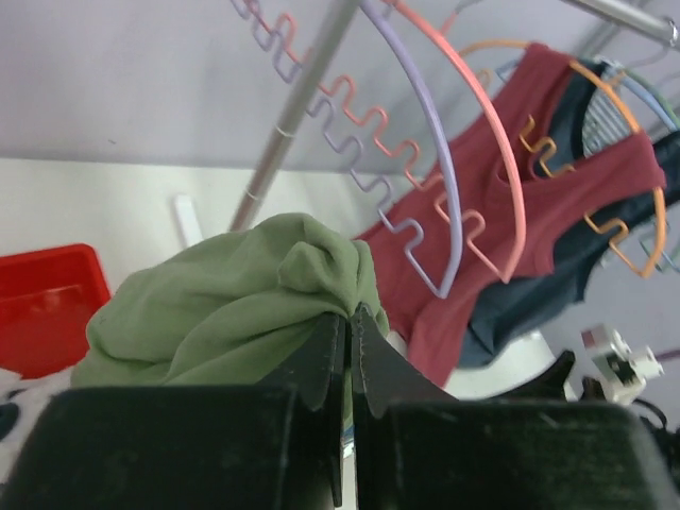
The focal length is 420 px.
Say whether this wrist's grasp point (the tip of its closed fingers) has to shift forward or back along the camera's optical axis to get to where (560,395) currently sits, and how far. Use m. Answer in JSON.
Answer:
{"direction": "back", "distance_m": 0.116}

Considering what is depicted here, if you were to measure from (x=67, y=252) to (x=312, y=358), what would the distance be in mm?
549

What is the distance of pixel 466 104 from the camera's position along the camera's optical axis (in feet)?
3.002

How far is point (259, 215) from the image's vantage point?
77.7 centimetres

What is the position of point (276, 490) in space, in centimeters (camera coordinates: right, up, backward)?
(-0.6, -1.9, -3.3)

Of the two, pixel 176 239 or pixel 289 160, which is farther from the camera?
pixel 289 160

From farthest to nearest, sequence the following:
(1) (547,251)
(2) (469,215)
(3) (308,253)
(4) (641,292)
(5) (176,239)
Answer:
(4) (641,292), (5) (176,239), (2) (469,215), (1) (547,251), (3) (308,253)

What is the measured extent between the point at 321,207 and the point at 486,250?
356 mm

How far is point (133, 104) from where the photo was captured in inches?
25.23

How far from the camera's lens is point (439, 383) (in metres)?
0.724

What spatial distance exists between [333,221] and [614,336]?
0.563 m

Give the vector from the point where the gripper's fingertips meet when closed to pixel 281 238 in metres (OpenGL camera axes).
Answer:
(-0.025, 0.026, -0.009)

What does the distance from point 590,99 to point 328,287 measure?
24.28 inches

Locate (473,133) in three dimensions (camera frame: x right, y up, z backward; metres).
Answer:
(0.189, 0.181, -0.611)

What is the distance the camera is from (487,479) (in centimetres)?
2.9

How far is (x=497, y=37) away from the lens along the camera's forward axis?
0.759 m

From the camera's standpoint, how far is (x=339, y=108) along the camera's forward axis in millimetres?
787

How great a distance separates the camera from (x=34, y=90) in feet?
1.877

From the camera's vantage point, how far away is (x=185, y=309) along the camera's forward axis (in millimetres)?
163

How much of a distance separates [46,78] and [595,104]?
77.1cm

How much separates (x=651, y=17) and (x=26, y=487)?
57.5 centimetres

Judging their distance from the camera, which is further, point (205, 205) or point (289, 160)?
point (289, 160)

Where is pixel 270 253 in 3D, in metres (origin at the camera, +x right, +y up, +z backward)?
(-0.028, 0.001, -0.158)

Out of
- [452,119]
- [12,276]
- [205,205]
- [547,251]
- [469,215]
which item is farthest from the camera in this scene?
[452,119]

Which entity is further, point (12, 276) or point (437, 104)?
point (437, 104)

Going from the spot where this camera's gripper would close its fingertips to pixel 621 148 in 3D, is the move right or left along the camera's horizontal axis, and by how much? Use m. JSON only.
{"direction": "right", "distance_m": 0.325}

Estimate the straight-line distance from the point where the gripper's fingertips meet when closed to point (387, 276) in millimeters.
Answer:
605
